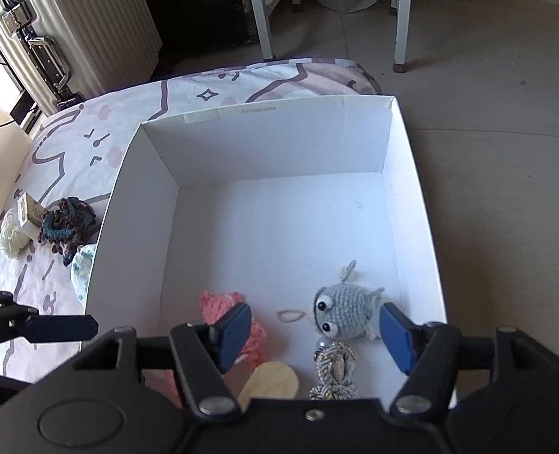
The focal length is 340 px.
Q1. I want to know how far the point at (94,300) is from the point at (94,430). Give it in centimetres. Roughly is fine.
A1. ~23 cm

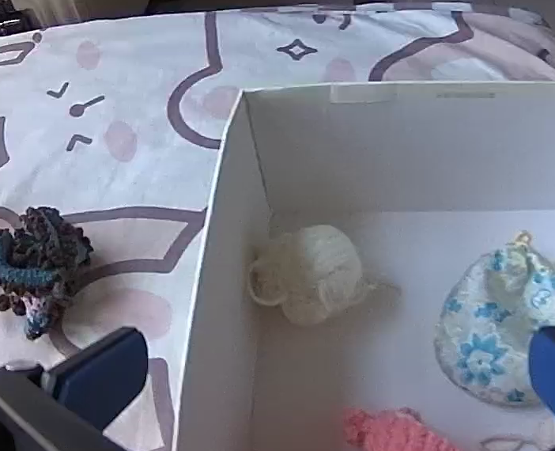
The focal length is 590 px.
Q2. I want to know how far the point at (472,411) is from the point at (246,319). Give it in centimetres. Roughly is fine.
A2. ~14 cm

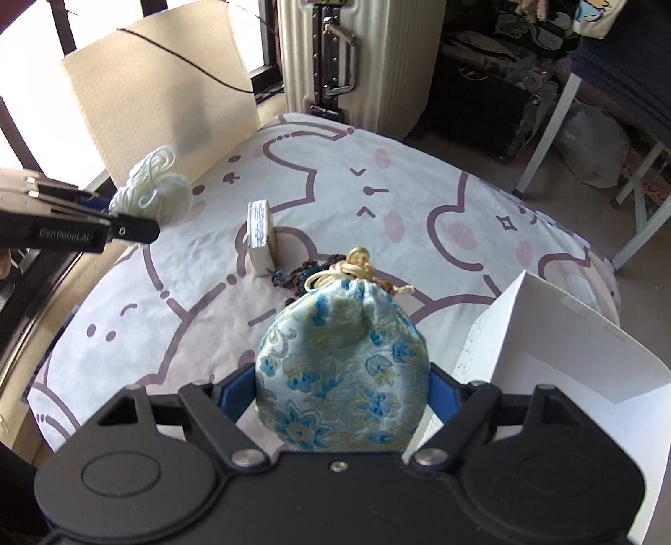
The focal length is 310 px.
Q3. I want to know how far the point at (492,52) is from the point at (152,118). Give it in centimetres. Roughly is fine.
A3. ~90 cm

